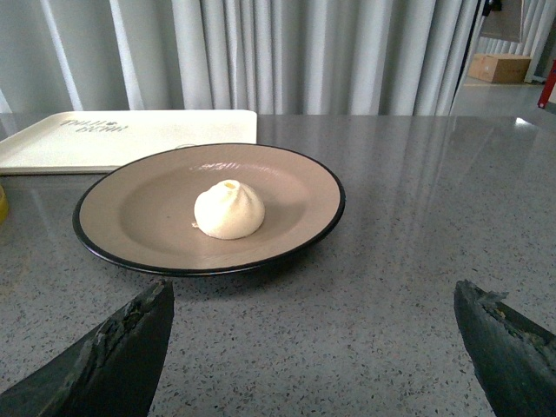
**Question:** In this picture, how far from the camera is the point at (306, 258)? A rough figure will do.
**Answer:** Roughly 0.30 metres.

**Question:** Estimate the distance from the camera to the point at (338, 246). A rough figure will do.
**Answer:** 0.31 metres or so.

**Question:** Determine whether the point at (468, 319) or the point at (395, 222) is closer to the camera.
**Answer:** The point at (468, 319) is closest.

